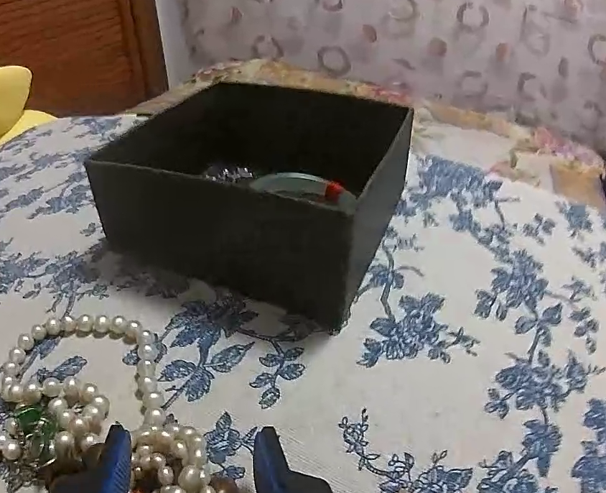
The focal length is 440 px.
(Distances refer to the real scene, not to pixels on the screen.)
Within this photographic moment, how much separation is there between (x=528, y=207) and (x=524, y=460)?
0.188 metres

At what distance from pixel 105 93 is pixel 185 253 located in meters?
1.174

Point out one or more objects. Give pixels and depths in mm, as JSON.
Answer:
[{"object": "black box", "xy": [253, 220], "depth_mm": 168}, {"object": "bedspread", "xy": [553, 392], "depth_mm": 161}]

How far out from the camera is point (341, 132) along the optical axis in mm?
265

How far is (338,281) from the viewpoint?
0.549 ft

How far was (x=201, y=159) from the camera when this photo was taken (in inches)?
10.92

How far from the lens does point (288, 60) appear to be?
81.76 inches

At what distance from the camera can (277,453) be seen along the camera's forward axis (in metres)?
0.097

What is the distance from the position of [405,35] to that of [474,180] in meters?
1.841

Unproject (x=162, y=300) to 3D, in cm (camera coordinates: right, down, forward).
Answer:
(-6.4, 2.4, 19.4)

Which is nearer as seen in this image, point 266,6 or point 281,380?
point 281,380

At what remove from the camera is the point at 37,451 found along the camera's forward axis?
0.115 meters

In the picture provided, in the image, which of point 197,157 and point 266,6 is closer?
point 197,157

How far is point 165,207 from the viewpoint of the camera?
0.600ft

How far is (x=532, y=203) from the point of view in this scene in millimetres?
281

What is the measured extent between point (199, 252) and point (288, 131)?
0.391 feet

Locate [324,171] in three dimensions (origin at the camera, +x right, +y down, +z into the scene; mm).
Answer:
(15, -48, 280)
